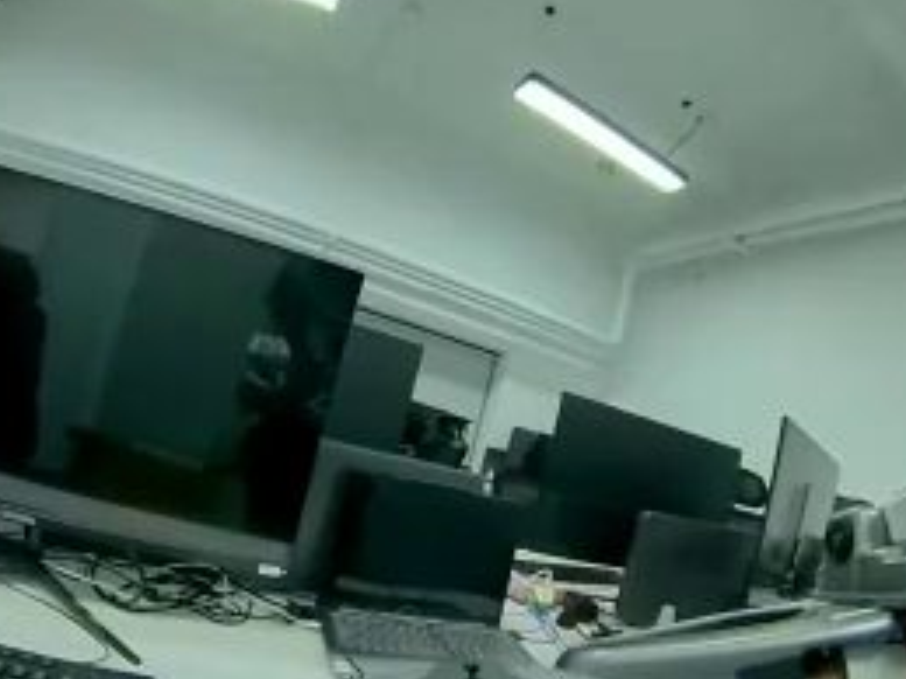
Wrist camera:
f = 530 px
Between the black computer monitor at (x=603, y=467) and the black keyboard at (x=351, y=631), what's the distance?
71.2 cm.
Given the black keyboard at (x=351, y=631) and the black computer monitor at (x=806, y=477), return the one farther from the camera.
The black computer monitor.
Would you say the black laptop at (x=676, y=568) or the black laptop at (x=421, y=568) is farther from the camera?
The black laptop at (x=676, y=568).
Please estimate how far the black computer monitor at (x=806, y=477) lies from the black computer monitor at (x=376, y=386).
83.9 cm.
